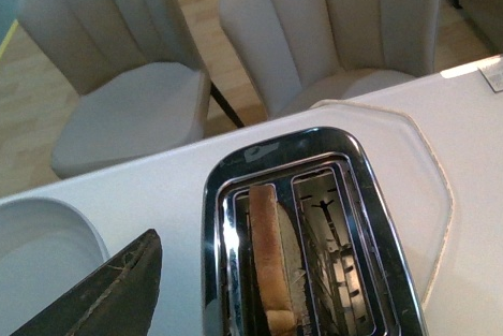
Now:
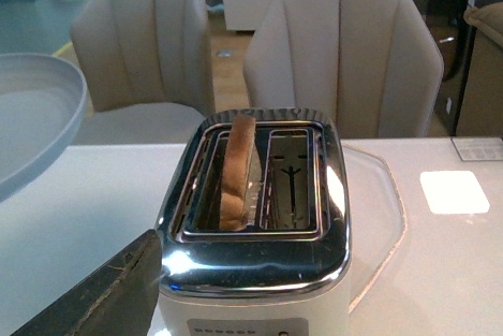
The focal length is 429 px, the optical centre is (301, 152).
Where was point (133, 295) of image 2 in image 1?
on the gripper
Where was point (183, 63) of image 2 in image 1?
[152, 19]
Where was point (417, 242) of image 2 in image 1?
[468, 213]
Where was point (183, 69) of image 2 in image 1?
[154, 25]
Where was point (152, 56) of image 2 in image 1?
[116, 19]
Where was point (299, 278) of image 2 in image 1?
out of view
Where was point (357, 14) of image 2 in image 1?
out of view
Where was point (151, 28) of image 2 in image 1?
out of view
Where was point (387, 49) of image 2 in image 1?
out of view
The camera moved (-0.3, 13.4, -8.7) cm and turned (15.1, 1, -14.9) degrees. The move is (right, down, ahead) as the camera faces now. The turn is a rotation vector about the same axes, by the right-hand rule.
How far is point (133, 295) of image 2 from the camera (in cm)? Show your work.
Match in image 1: it moves with the camera, so can't triangulate
Depth by eye ≈ 8.4 cm
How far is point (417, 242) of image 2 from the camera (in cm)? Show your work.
Match in image 1: (468, 213)
Lens distortion: small
Corrected for the turn = (468, 213) rotated by (-15.1, -1, 14.9) degrees = (436, 379)
Shift in y = 379 − 242 = 137 px
Pixels from centre = 379 − 152 = 227 px
Depth = (focal length × move down − pixels from centre × move ahead) / shift = (429 × 13.4 − 227 × (-8.7)) / 137 = (5748.6 − (-1974.9)) / 137 = 7723.5 / 137 = 56.4 cm
